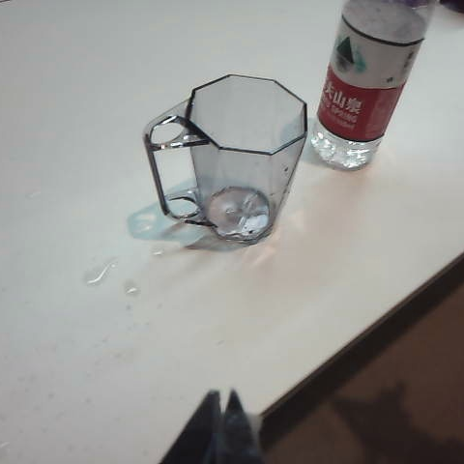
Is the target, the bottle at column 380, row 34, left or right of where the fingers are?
right
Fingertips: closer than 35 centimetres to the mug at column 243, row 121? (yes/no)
yes
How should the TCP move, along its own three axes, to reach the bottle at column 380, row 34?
right 8.5 centimetres, up 5.2 centimetres and forward 26.7 centimetres
